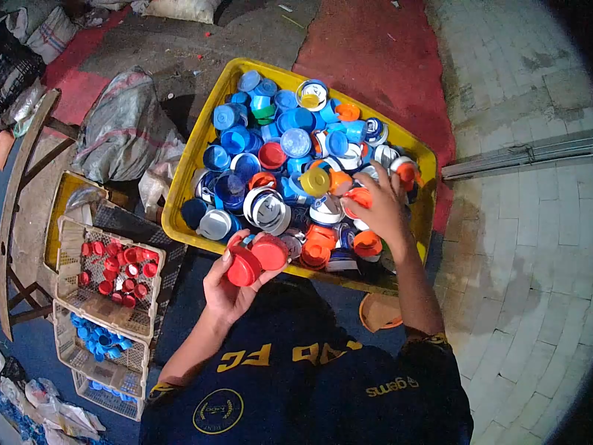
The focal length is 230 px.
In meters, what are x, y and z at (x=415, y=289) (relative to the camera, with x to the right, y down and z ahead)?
(0.226, 0.124, 0.371)

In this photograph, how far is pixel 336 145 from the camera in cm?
49.5

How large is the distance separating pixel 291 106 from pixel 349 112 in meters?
0.14

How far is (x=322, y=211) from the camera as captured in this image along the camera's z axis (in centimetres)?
43.4

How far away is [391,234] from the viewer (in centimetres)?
39.2

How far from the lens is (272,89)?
46.2cm

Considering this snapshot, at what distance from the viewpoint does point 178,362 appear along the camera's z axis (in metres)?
0.32

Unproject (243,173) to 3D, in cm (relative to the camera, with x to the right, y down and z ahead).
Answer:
(-10.7, -10.0, 44.9)

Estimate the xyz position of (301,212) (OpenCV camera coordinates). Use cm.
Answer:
(1.1, -2.0, 46.7)

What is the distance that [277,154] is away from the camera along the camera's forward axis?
471mm

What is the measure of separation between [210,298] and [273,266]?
113mm

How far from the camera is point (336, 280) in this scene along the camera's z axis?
0.47 meters

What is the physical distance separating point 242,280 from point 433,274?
6.618 feet

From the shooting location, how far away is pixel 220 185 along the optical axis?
44.3cm

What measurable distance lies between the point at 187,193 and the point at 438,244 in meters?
2.13

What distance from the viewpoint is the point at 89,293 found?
0.65 metres
